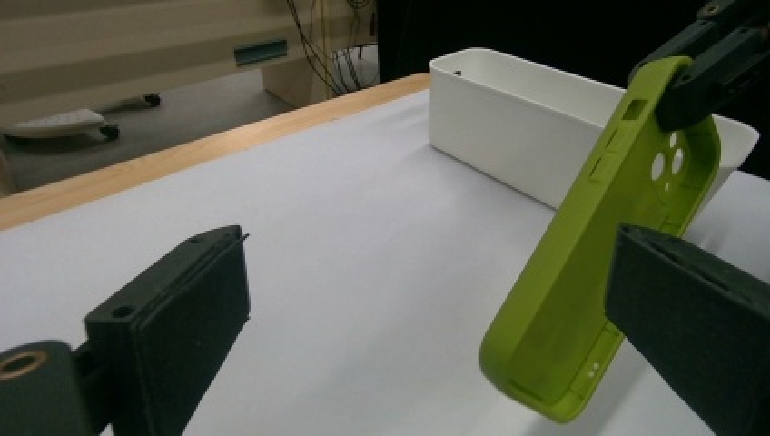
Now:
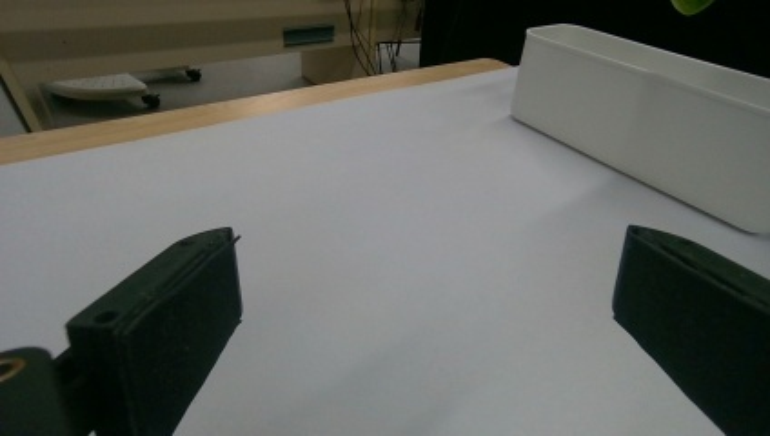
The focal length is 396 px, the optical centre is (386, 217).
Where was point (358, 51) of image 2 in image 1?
[314, 63]
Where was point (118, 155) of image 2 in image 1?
[18, 239]
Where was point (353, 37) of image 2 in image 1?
[306, 49]
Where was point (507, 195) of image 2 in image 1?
[411, 238]
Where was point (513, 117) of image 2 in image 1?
[431, 145]
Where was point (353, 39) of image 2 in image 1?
[306, 51]
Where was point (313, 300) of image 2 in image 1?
hidden
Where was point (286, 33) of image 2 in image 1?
[237, 53]
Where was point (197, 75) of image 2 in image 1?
[156, 99]
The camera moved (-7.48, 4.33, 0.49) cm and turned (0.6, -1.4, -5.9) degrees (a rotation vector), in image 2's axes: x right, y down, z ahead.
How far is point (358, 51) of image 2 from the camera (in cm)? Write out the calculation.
Match in image 1: (314, 63)
Lens distortion: small
Corrected for the turn = (314, 63) rotated by (-0.6, 1.4, 5.9) degrees = (340, 62)
Disparity in x = 340 - 358 = -18 px
Pixels from centre = 340 - 386 = -46 px
Depth = (focal length * move right - pixels from centre * move ahead) / disparity = (396 * (-7.48) - (-46) * 0.49) / (-18) = (-2962.08 - (-22.54)) / (-18) = -2939.54 / (-18) = 163.3 cm
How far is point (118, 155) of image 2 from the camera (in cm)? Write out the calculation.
Match in image 1: (18, 239)
Lens distortion: small
Corrected for the turn = (18, 239) rotated by (-0.6, 1.4, 5.9) degrees = (35, 206)
Disparity in x = 35 - 118 = -83 px
Pixels from centre = 35 - 386 = -351 px
Depth = (focal length * move right - pixels from centre * move ahead) / disparity = (396 * (-7.48) - (-351) * 0.49) / (-83) = (-2962.08 - (-171.99)) / (-83) = -2790.09 / (-83) = 33.6 cm
